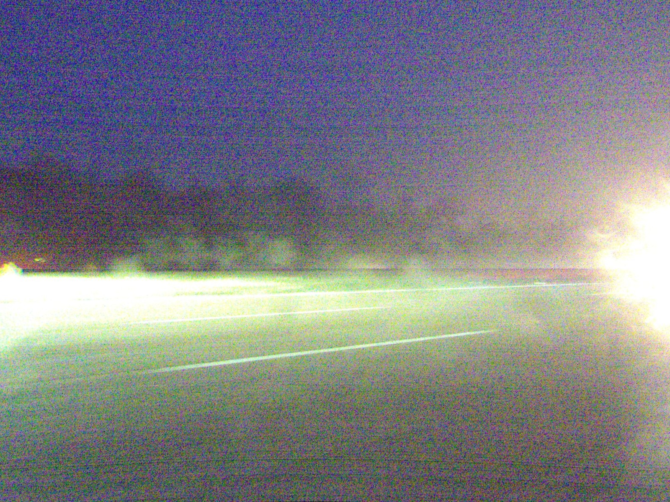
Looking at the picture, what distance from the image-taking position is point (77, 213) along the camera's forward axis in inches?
1385

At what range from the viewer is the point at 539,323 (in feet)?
30.5

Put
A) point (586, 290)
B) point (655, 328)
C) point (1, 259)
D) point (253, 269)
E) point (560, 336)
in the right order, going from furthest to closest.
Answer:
point (1, 259) > point (586, 290) > point (253, 269) > point (655, 328) > point (560, 336)

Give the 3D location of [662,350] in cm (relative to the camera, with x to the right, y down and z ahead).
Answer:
(520, 152, 680)

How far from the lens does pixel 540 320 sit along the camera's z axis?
9.68m

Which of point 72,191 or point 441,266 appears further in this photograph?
point 72,191

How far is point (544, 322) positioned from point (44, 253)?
77.5 ft

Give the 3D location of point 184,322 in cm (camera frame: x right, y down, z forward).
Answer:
(-303, 138, 816)

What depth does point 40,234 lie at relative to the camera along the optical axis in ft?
69.8

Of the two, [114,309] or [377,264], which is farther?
[377,264]

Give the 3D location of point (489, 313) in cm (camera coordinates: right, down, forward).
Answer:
(379, 150, 1035)

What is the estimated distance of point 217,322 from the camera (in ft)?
26.9

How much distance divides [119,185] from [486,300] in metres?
35.2

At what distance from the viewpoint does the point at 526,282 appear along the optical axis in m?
22.7

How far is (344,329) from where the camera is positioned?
25.9 ft

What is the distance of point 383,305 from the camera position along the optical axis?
11723 millimetres

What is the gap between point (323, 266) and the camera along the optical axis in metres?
16.6

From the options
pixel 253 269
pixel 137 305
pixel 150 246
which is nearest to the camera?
pixel 137 305

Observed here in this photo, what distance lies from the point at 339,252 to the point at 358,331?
4152 cm

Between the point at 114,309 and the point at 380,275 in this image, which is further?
the point at 380,275

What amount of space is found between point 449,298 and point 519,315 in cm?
328

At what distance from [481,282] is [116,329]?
18217mm

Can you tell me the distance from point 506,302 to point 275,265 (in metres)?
9.69
